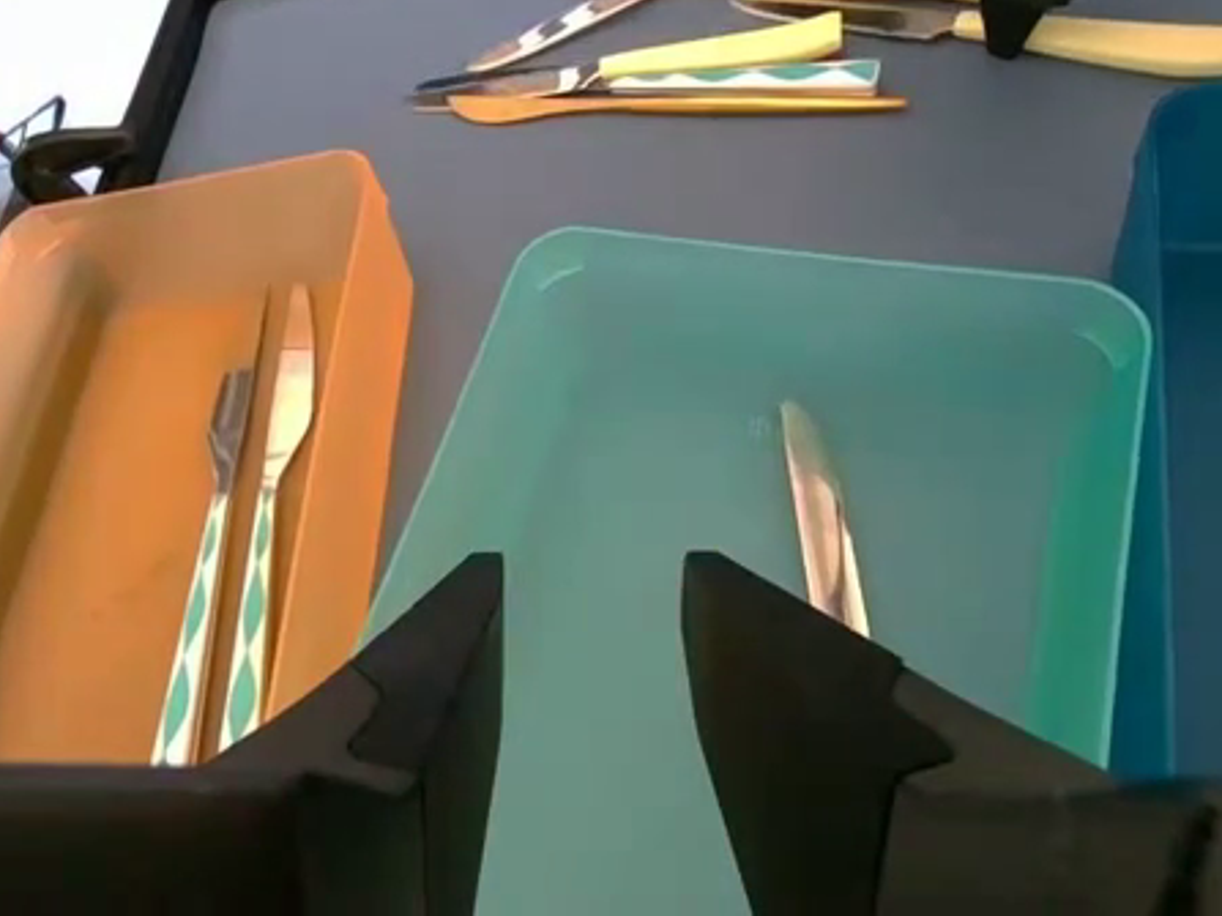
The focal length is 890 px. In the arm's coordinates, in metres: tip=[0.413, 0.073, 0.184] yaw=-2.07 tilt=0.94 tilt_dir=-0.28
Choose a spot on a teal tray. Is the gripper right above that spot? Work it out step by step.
Teal tray: pixel (580, 425)
Going straight down, the gripper lands at: (725, 818)
Offset right in the image ≈ -0.035 m
Offset up in the image ≈ 0.142 m
Image right, in the arm's axes = (cos(yaw), sin(yaw)) = (cos(-2.07), sin(-2.07)) = (-0.479, -0.878)
Image up, in the arm's axes = (-sin(yaw), cos(yaw)) = (0.878, -0.479)
Move = offset right · image right + offset up · image up = -0.035 · (-0.479, -0.878) + 0.142 · (0.878, -0.479) = (0.141, -0.037) m
Target = tip + move = (0.413, 0.073) + (0.141, -0.037) = (0.554, 0.036) m
Distance to move = √(0.141² + (-0.037)²) = 0.146 m
Lined up (within 0.02 m)? 0.146 ≥ 0.02, so no
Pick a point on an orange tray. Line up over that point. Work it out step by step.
Orange tray: pixel (36, 479)
Going straight down, the gripper lands at: (725, 818)
Offset right in the image ≈ -0.286 m
Offset up in the image ≈ 0.155 m
Image right, in the arm's axes = (cos(yaw), sin(yaw)) = (cos(-2.07), sin(-2.07)) = (-0.479, -0.878)
Image up, in the arm's axes = (-sin(yaw), cos(yaw)) = (0.878, -0.479)
Move = offset right · image right + offset up · image up = -0.286 · (-0.479, -0.878) + 0.155 · (0.878, -0.479) = (0.273, 0.177) m
Target = tip + move = (0.413, 0.073) + (0.273, 0.177) = (0.686, 0.250) m
Distance to move = √(0.273² + 0.177²) = 0.325 m
Lined up to begin with (within 0.02 m)? 0.325 ≥ 0.02, so no
